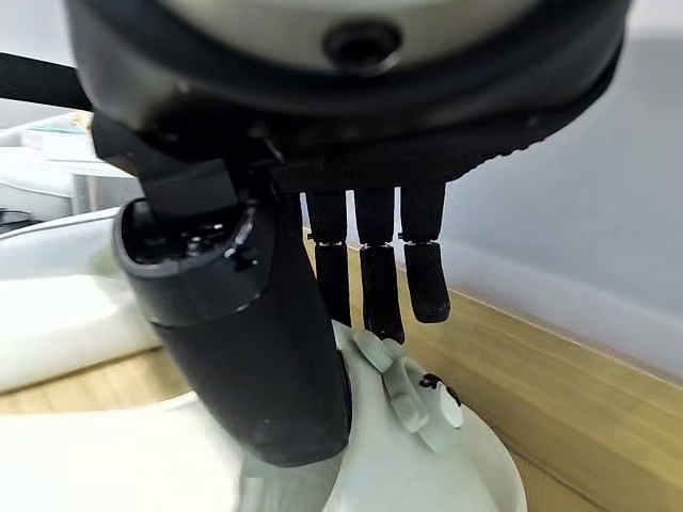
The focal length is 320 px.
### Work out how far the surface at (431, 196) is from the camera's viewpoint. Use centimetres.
14.1 centimetres

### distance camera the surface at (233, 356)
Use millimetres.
60 millimetres

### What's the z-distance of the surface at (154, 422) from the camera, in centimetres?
18.2 centimetres

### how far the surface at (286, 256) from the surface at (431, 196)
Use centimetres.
9.8 centimetres

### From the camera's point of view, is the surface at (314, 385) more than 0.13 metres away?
nope

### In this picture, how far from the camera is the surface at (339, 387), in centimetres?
7.7 centimetres

